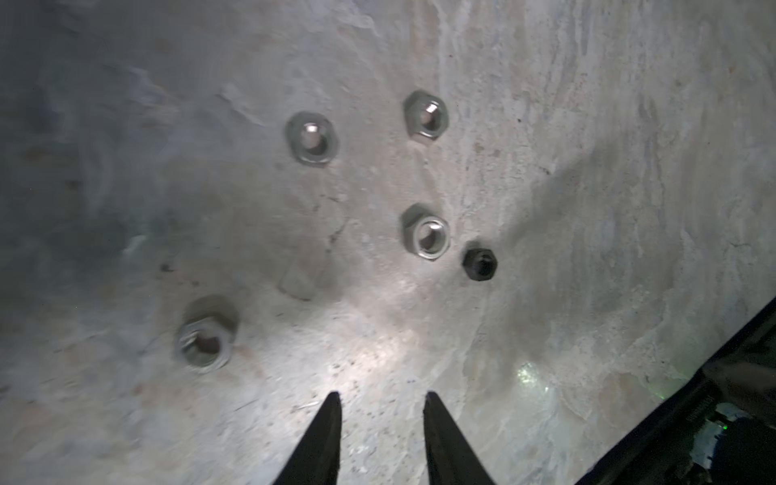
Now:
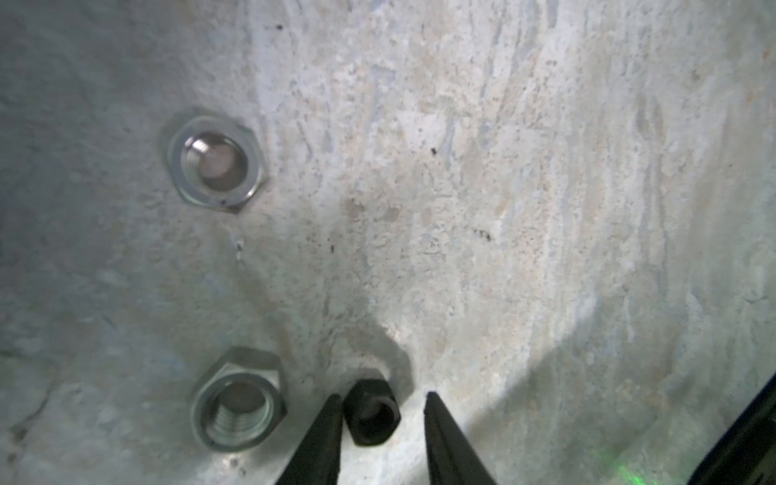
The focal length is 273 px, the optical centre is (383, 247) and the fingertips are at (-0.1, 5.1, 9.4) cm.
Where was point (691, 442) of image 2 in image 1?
[692, 347]
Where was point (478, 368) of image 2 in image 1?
[541, 253]
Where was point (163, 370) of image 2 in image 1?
[389, 220]
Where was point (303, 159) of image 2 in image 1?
[456, 120]
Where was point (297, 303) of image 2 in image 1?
[449, 195]
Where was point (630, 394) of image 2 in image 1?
[642, 296]
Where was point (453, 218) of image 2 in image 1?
[528, 159]
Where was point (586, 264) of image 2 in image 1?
[607, 198]
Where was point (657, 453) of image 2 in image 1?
[664, 347]
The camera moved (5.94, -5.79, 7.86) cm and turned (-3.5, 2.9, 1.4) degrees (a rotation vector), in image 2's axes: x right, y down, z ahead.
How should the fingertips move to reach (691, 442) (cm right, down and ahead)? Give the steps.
In image 1: (692, 347)
Lens distortion: small
With the camera's turn undone = (692, 347) rotated by (3.5, -2.9, -1.4) degrees = (659, 317)
Parallax in y = 317 - 442 = -125 px
Pixels from centre = 317 - 247 = 70 px
Depth = (focal length * move down - pixels from centre * move ahead) / parallax = (273 * (-5.79) - 70 * 7.86) / (-125) = (-1580.67 - 550.2) / (-125) = -2130.87 / (-125) = 17.0 cm
Right of the camera ≈ 19.3 cm
Down from the camera ≈ 11.4 cm
From the fingertips = (right, down, depth) - fingertips = (19.3, 11.4, 17.0) - (-0.1, 5.1, 9.4) = (19.4, 6.3, 7.6) cm
Would the fingertips close on that exact spot? no
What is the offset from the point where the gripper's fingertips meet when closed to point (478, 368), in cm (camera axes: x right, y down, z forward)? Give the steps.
In image 1: (541, 253)
Lens distortion: small
With the camera's turn undone = (541, 253) rotated by (3.5, -2.9, -1.4) degrees = (523, 233)
Parallax in y = 233 - 368 = -135 px
Pixels from centre = 233 - 247 = -14 px
Depth = (focal length * move down - pixels from centre * move ahead) / parallax = (273 * (-5.79) - (-14) * 7.86) / (-135) = (-1580.67 - (-110.04)) / (-135) = -1470.63 / (-135) = 10.9 cm
Right of the camera ≈ 3.8 cm
Down from the camera ≈ 4.5 cm
From the fingertips = (right, down, depth) - fingertips = (3.8, 4.5, 10.9) - (-0.1, 5.1, 9.4) = (3.9, -0.6, 1.5) cm
Would the fingertips close on that exact spot? no
